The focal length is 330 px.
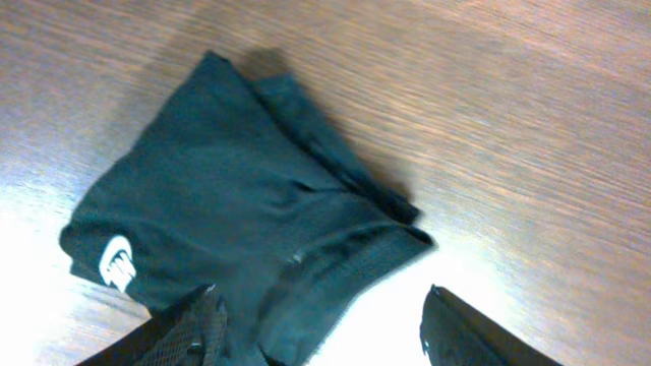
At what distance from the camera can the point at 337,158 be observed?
0.216 metres

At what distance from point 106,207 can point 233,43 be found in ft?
0.422

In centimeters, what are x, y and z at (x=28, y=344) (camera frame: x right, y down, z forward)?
(-22.0, 12.2, 24.5)

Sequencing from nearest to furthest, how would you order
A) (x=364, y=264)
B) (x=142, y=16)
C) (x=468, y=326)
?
(x=468, y=326), (x=364, y=264), (x=142, y=16)

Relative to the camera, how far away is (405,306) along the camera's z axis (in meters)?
0.242

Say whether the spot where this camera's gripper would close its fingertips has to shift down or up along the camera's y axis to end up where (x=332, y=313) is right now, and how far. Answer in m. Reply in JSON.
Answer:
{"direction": "down", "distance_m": 0.044}

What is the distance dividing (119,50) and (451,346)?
24.5 centimetres

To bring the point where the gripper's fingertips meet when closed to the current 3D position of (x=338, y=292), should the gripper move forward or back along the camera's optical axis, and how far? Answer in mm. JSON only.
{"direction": "forward", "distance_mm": 96}

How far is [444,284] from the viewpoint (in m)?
0.240

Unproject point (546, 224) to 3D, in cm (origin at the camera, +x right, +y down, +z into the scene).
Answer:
(15.9, 3.0, 23.3)

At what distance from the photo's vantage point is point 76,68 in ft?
0.702

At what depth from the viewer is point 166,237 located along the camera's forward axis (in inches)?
7.86

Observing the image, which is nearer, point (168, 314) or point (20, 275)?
point (168, 314)

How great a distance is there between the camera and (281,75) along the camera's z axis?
8.37 inches

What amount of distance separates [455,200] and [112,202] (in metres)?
0.221

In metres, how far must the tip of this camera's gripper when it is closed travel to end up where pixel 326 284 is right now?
0.099

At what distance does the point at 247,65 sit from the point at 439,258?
188 mm

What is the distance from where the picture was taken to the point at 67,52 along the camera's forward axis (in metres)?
0.212

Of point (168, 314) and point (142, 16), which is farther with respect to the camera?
point (142, 16)

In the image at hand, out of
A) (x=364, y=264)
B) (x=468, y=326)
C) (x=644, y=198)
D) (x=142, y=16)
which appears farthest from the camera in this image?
(x=644, y=198)

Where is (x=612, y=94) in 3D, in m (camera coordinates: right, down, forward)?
(0.195, -0.059, 0.220)

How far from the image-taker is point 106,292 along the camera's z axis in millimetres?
239

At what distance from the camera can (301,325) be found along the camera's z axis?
203 mm

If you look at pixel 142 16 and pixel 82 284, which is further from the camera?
pixel 82 284

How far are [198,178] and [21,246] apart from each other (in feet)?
0.510

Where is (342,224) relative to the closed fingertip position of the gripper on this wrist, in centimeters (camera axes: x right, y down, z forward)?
(1.1, -1.1, 9.4)

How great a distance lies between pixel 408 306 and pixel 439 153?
0.114m
